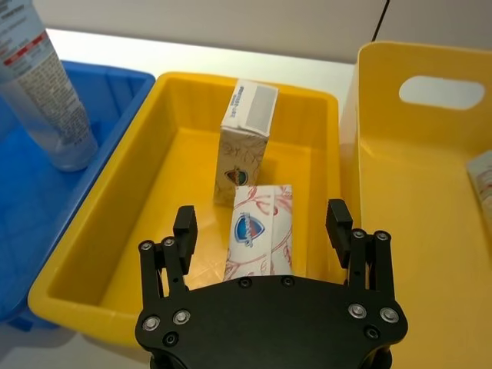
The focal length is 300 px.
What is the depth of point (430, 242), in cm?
28.2
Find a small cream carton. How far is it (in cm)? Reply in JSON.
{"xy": [247, 122], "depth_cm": 18.9}
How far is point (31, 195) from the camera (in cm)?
27.9
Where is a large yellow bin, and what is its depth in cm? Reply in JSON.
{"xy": [159, 171], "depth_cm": 30.4}
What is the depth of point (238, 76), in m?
0.417
